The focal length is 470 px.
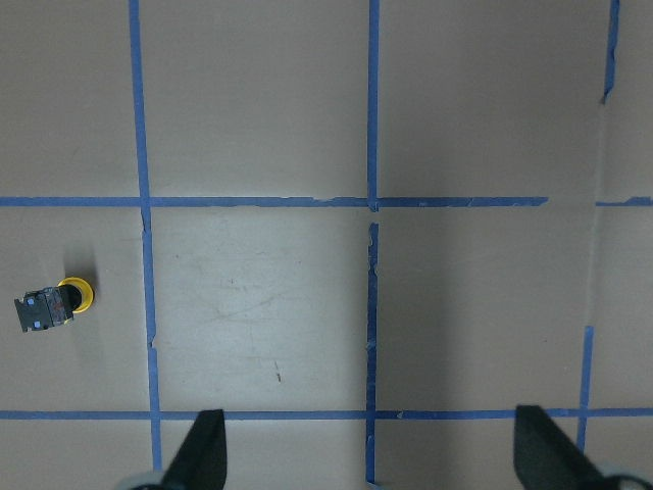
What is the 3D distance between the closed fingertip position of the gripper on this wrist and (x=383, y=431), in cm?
41.1

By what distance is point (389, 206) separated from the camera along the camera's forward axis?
0.50 meters

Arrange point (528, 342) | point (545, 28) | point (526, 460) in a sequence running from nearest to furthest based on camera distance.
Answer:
1. point (526, 460)
2. point (545, 28)
3. point (528, 342)

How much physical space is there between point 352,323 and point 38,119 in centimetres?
39.3

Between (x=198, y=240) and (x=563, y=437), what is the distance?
17.23 inches

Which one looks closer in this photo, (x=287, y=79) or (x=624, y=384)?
(x=287, y=79)

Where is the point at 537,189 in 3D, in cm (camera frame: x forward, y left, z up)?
(50.3, -22.1, 6.1)

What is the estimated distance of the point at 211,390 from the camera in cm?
53.0

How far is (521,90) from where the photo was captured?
48.9 cm

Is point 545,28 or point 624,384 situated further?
point 624,384

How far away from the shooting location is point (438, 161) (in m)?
0.50

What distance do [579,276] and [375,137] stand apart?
0.881 ft

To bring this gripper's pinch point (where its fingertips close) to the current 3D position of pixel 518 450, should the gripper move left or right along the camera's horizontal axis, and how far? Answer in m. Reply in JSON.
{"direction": "right", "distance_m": 0.044}

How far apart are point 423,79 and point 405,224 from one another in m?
0.15

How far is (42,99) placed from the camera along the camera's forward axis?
1.593 ft

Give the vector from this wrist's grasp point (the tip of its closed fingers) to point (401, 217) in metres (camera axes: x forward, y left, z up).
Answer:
(0.346, -0.065, 0.089)

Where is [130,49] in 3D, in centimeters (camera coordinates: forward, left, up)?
(48.0, 20.2, 20.1)

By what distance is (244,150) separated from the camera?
494mm

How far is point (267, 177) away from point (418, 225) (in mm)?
169

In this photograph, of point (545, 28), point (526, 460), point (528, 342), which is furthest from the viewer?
point (528, 342)

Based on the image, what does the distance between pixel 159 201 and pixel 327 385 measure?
271 millimetres

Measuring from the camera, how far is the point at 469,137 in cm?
49.5

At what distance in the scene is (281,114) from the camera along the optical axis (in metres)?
0.49

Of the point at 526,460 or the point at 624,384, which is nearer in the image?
the point at 526,460

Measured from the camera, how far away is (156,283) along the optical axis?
51.3 cm

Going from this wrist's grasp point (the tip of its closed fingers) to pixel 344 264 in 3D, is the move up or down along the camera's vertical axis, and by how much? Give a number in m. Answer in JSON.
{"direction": "up", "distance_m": 0.038}

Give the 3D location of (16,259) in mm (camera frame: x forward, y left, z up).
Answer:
(508, 337, -14)
